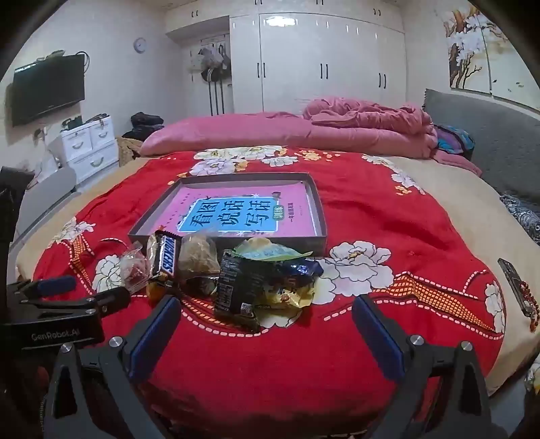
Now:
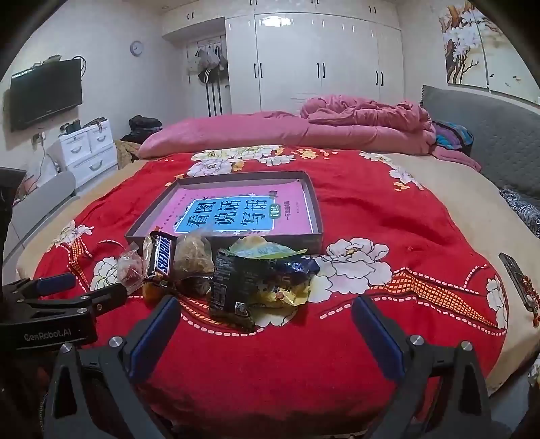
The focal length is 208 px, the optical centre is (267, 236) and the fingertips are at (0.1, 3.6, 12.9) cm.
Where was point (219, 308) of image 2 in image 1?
[225, 309]
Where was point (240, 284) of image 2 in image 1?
[246, 286]
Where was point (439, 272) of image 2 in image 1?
[439, 276]
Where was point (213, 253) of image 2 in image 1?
[218, 254]
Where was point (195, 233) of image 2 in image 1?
[200, 234]
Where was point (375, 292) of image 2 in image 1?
[377, 295]
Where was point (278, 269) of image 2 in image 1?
[284, 272]
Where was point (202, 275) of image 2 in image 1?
[207, 276]
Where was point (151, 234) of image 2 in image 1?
[156, 233]
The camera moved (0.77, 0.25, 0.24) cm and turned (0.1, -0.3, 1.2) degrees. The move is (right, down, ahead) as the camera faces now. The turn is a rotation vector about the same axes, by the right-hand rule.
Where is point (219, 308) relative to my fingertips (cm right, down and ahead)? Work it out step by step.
Same point in image 1: (225, 309)
Lens distortion: small
With the camera's turn undone = (225, 309) rotated by (-0.1, 0.3, -1.2) degrees = (228, 310)
Parallax in x = 228 − 219 = 9 px, too small to triangulate
Estimated depth ≈ 18.9 cm
Right of the camera ≈ -4.6 cm
Down from the camera ≈ 6.9 cm
Offset = (right, down, depth) − fingertips = (-4.6, 6.9, 18.9) − (0.1, 3.6, 12.9) = (-4.7, 3.3, 6.0) cm
Is that point where the fingertips would close? no
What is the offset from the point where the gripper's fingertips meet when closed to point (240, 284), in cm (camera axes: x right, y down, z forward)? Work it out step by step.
Same point in image 1: (246, 286)
Lens distortion: small
With the camera's turn undone = (246, 286) rotated by (-0.1, 0.3, -1.2) degrees = (248, 287)
Parallax in x = 248 − 240 = 8 px, too small to triangulate
Estimated depth ≈ 18.8 cm
Right of the camera ≈ -2.6 cm
Down from the camera ≈ 4.5 cm
Offset = (right, down, depth) − fingertips = (-2.6, 4.5, 18.8) − (0.1, 3.6, 12.9) = (-2.7, 0.9, 5.9) cm
Is that point where the fingertips would close? no
